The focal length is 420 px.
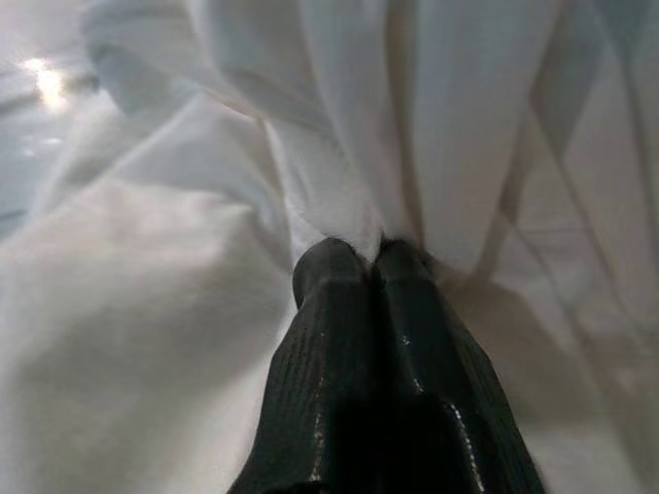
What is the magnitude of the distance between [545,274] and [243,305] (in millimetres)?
68

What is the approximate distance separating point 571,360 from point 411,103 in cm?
6.8

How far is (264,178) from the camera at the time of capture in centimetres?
10.3

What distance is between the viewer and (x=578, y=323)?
0.311 feet

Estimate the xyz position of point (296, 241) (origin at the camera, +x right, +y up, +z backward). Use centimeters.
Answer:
(-0.7, 0.1, -9.8)

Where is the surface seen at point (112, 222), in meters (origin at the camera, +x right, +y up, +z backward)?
(-0.053, 0.005, -0.103)

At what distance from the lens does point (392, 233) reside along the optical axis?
84 mm

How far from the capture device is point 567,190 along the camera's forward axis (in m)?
0.088

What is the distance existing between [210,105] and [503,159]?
73 millimetres

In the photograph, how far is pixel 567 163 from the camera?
86mm

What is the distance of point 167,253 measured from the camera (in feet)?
0.320

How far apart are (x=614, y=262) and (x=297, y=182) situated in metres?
0.072

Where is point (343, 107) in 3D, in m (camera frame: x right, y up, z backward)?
(0.003, 0.025, -0.077)

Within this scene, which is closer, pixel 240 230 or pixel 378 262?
pixel 378 262

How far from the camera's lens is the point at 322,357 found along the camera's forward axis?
0.193ft

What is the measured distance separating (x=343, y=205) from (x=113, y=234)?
57mm

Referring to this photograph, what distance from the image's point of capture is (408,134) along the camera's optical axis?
3.14 inches

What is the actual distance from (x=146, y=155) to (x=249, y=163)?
3.2cm

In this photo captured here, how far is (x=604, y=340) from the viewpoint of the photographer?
0.307 feet

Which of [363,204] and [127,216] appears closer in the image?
[363,204]
